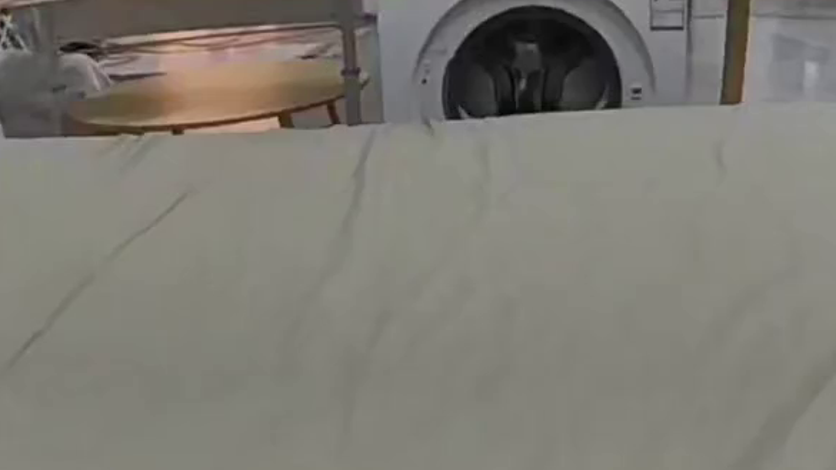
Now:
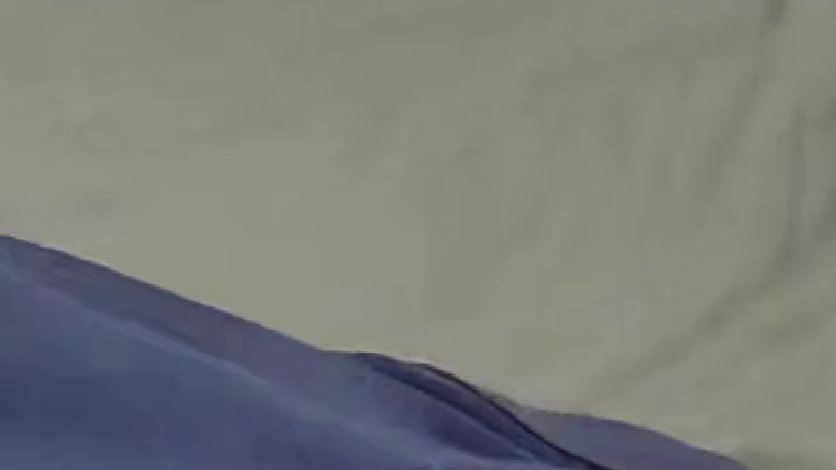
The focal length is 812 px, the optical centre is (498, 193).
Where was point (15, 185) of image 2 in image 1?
out of view
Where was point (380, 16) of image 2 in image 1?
out of view
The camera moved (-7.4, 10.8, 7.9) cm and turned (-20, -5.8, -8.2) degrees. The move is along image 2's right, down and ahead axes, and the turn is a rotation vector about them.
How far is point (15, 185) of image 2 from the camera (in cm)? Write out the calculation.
Match in image 1: out of view, so can't triangulate
Depth ≈ 19.4 cm
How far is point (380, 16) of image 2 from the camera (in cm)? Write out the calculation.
Match in image 1: out of view, so can't triangulate
Depth ≈ 26.0 cm
